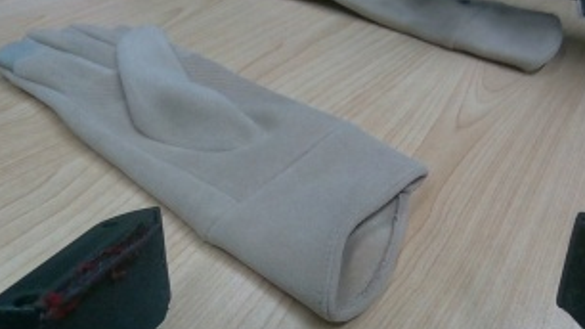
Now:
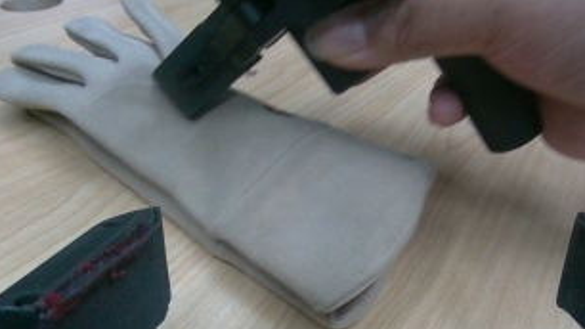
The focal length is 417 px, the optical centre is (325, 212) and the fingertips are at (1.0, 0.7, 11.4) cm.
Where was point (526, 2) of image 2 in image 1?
out of view
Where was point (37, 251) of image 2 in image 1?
[14, 235]
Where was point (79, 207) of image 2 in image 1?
[61, 187]
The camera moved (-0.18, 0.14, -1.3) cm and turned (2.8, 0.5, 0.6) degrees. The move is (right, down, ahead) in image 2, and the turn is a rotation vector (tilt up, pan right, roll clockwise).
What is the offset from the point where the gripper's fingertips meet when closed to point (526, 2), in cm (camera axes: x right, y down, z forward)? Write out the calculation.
Same point in image 1: out of view, so can't triangulate
Depth by eye ≈ 10.8 cm
Right of the camera = (x - centre x) * depth / focal length = (526 - 325) * 10.8 / 417 = 5.2 cm
Down from the camera = (y - centre y) * depth / focal length = (2 - 212) * 10.8 / 417 = -5.4 cm
Offset = (right, down, depth) - fingertips = (5.2, -5.4, 10.8) - (1.0, 0.7, 11.4) = (4.2, -6.1, -0.6) cm
Between the fingers? no
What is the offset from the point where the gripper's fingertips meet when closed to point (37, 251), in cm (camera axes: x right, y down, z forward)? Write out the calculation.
Same point in image 1: (14, 235)
Lens distortion: small
Corrected for the turn = (14, 235) rotated by (-2.8, -0.5, -0.6) degrees = (7, 259)
Shift in x = 7 - 37 = -30 px
Pixels from centre = 7 - 325 = -318 px
Depth = (focal length * move right - pixels from centre * move ahead) / shift = (417 * (-0.18) - (-318) * (-1.3)) / (-30) = (-75.06 - 413.4) / (-30) = -488.46 / (-30) = 16.3 cm
Right of the camera = (x - centre x) * depth / focal length = (37 - 325) * 16.3 / 417 = -11.3 cm
Down from the camera = (y - centre y) * depth / focal length = (251 - 212) * 16.3 / 417 = 1.5 cm
Offset = (right, down, depth) - fingertips = (-11.3, 1.5, 16.3) - (1.0, 0.7, 11.4) = (-12.3, 0.8, 4.9) cm
Between the fingers? no
